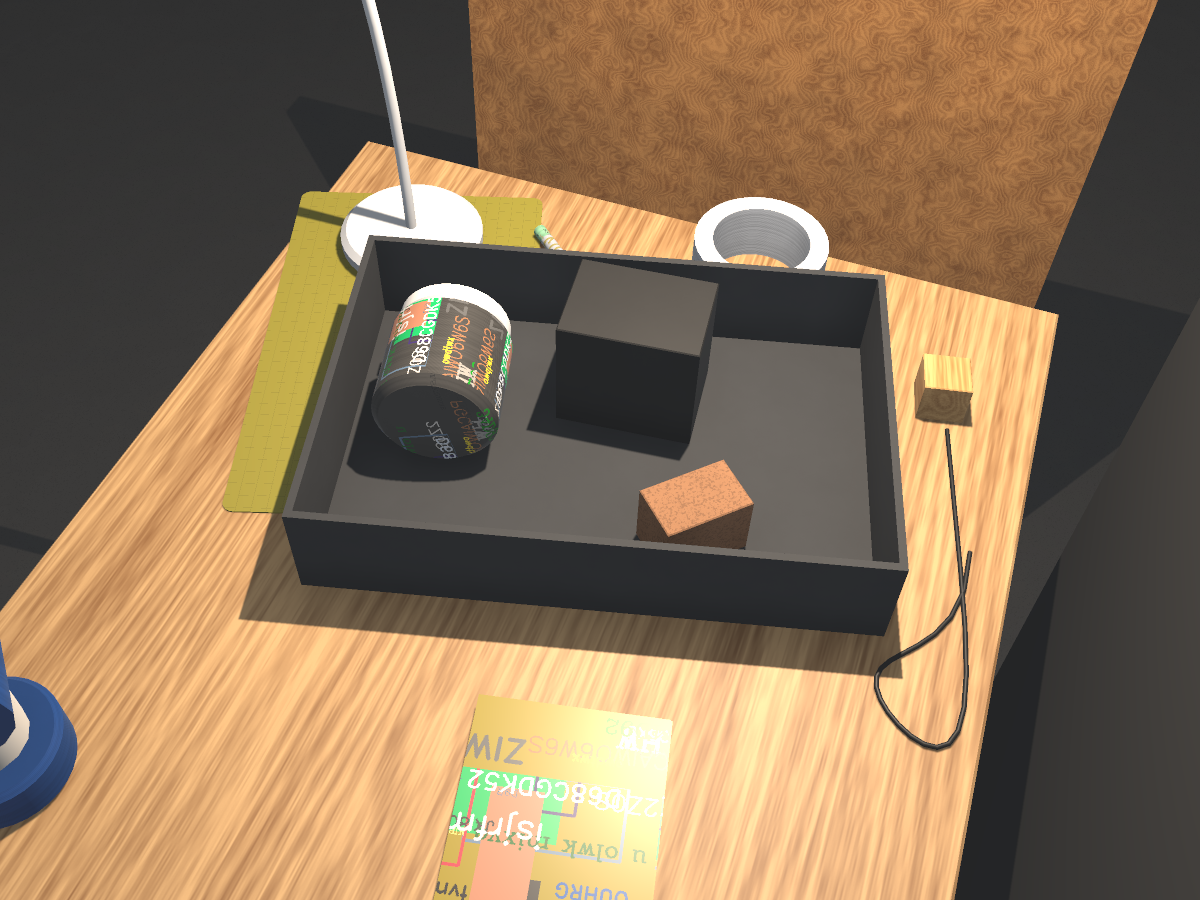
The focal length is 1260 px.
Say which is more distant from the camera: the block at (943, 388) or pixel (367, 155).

Pixel (367, 155) is the farther one.

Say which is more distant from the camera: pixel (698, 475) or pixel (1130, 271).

Pixel (1130, 271) is the farther one.

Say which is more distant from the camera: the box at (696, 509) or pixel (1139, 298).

Pixel (1139, 298) is the farther one.

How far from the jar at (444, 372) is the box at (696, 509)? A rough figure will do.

approx 19 cm

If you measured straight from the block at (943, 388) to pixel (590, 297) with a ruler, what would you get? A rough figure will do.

Roughly 26 cm.

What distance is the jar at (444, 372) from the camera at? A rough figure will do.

The jar at (444, 372) sits about 82 cm away.

